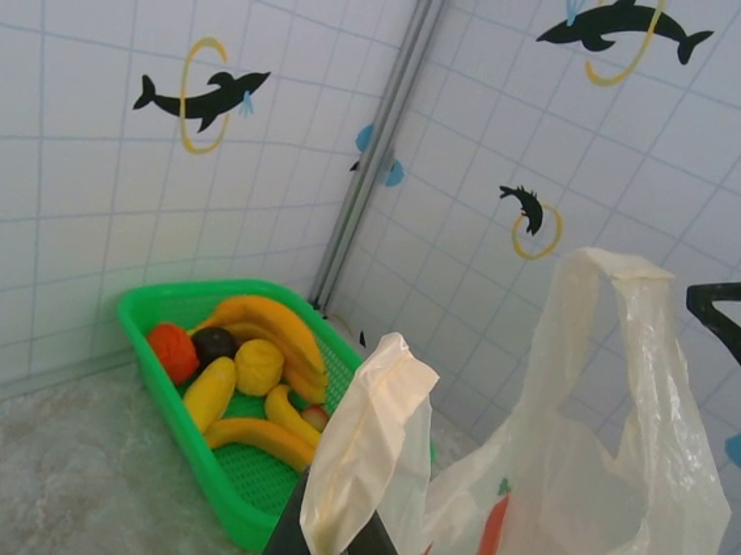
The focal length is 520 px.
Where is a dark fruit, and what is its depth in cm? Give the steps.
Pixel: (215, 343)
Edge pixels: (196, 351), (232, 337)
Size in pixels = sqrt((232 - 196)**2 + (351 - 337)**2) = 39 px
True size ~ 4.9 cm
Distance = focal length * true size / size in pixels = 520 * 4.9 / 39 = 65.3 cm
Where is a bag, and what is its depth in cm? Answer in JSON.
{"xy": [545, 530], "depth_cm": 28.1}
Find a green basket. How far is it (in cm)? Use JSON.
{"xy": [248, 484], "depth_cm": 56.7}
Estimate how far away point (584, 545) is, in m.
0.270
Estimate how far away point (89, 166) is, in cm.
53.0
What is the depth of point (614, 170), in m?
0.655
